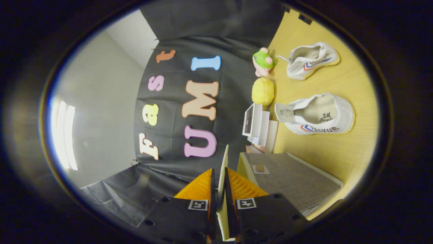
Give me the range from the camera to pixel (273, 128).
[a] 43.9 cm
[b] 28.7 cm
a
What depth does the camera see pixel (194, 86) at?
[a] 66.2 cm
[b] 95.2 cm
b
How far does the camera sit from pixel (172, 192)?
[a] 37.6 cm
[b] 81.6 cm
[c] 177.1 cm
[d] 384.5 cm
b
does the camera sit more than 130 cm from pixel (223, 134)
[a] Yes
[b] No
b
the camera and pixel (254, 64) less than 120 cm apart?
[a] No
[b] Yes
b
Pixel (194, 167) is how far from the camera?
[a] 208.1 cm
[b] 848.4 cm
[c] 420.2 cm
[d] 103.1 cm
d
